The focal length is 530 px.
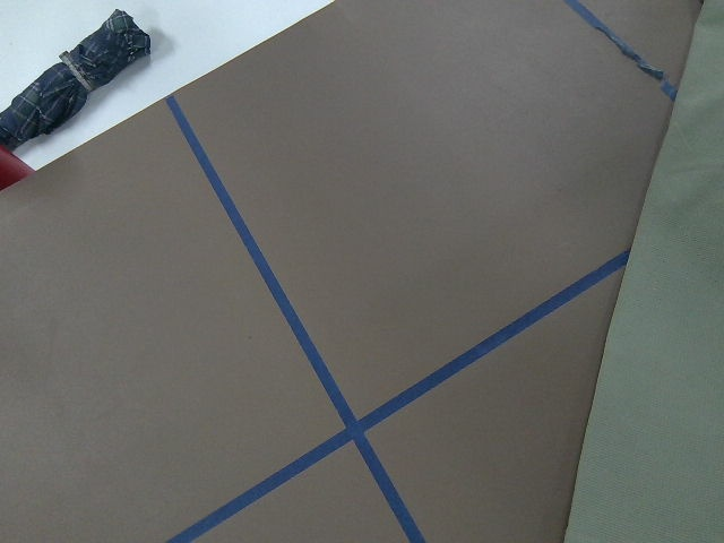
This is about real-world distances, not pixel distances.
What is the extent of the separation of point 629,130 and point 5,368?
60.0cm

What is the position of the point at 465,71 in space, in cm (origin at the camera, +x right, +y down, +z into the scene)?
(10.1, -19.9, 51.7)

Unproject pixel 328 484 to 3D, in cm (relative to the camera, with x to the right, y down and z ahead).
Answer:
(-2.6, 16.0, 39.9)

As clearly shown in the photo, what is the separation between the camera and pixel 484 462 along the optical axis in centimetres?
39.0

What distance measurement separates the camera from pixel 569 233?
443 millimetres

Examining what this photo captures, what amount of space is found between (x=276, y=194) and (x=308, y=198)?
3.2cm

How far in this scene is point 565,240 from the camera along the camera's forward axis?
442 mm

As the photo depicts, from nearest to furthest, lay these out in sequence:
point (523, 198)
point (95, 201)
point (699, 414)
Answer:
point (699, 414) < point (523, 198) < point (95, 201)

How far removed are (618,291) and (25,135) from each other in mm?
716

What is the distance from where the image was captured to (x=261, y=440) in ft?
1.371

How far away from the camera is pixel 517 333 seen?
42.0 cm

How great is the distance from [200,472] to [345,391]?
0.426 feet

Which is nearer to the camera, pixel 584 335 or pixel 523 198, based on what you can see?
pixel 584 335

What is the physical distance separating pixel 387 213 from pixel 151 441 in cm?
27.7

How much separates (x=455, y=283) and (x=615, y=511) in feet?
0.660

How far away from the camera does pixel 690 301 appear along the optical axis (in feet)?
1.340

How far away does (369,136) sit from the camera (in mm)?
505

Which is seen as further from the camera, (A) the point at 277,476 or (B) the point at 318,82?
(B) the point at 318,82

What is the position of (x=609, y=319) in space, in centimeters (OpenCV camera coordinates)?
(19.4, 3.5, 41.4)

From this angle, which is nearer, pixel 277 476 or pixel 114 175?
pixel 277 476

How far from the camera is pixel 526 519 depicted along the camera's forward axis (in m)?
0.373

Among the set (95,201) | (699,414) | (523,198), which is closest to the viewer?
(699,414)

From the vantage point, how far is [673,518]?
0.358m
